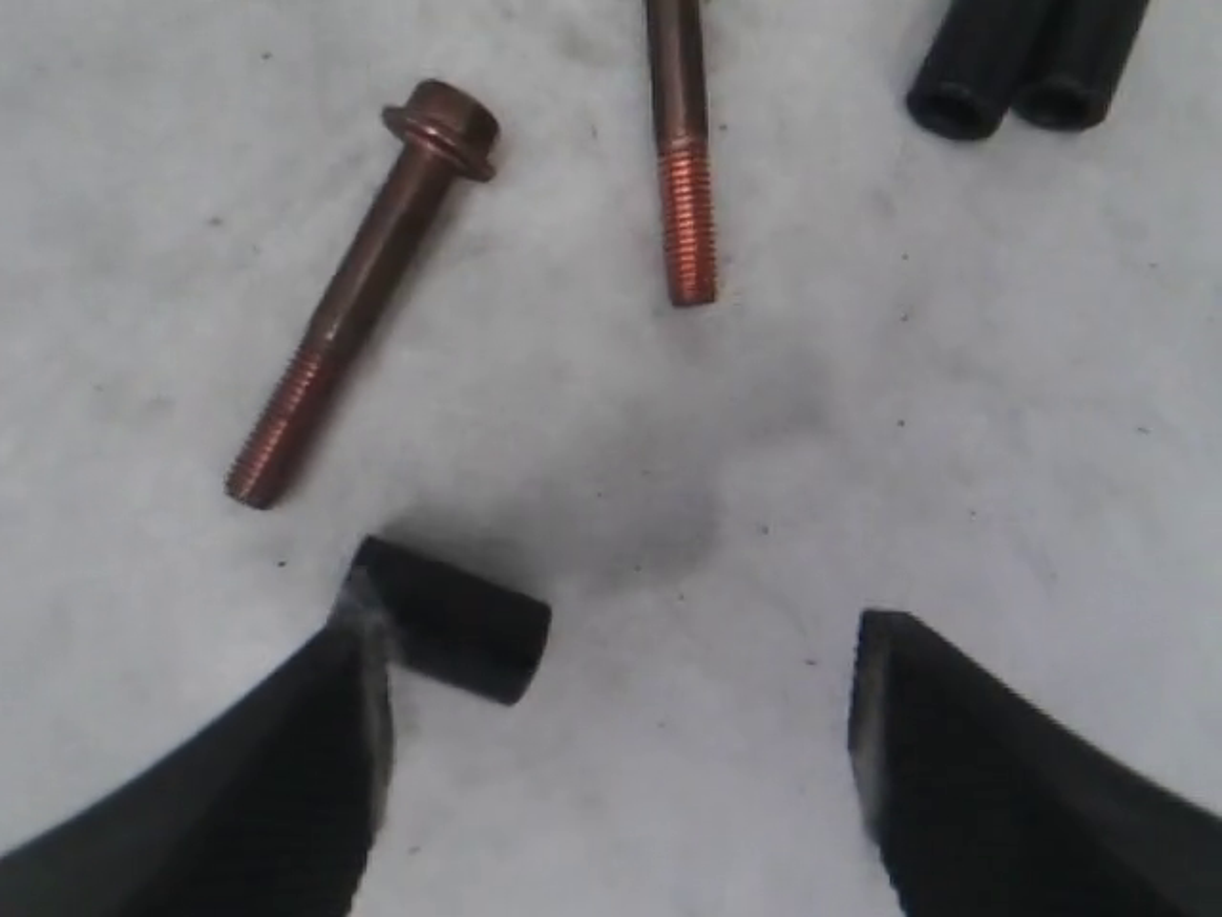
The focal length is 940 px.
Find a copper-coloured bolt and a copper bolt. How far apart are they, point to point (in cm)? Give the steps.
Copper-coloured bolt: pixel (676, 42), depth ≈ 16.0 cm
Copper bolt: pixel (447, 132), depth ≈ 14.7 cm
Offset across the image ≈ 4.1 cm
Depth offset = 16.0 - 14.7 = 1.3 cm
Straight-line distance = √(offset across the image² + depth offset²) = √(4.1² + 1.3²) = 4.3 cm
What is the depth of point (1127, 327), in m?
0.192
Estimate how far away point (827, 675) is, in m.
0.178
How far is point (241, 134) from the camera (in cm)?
15.4
